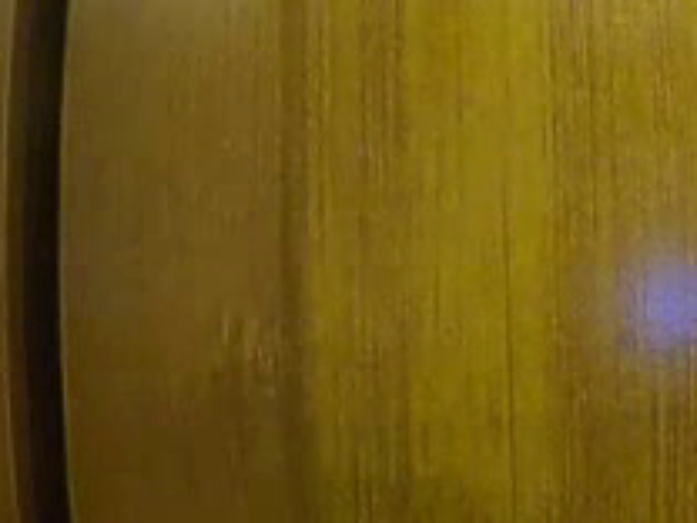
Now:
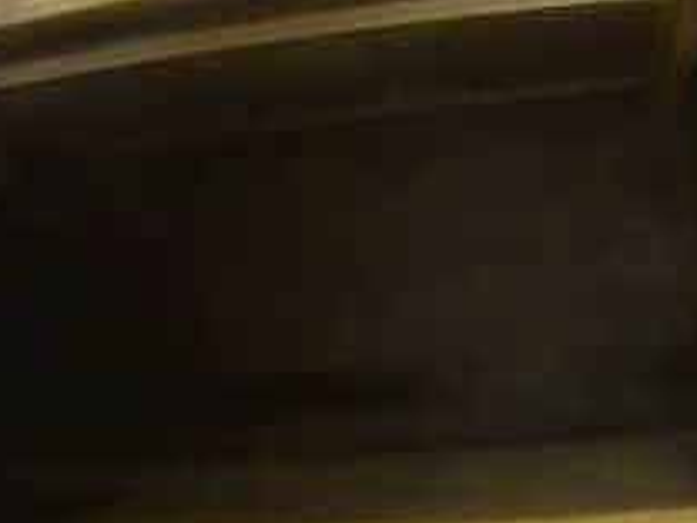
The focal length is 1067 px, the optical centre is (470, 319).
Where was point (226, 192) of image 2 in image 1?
hidden
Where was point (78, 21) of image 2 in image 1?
out of view
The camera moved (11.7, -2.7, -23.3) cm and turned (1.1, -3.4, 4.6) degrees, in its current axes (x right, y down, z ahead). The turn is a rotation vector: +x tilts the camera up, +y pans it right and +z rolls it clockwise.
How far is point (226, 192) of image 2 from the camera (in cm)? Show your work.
Same point in image 1: hidden, so can't triangulate
Depth ≈ 73.9 cm
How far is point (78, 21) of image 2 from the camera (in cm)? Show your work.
Same point in image 1: out of view, so can't triangulate
Depth ≈ 38.1 cm
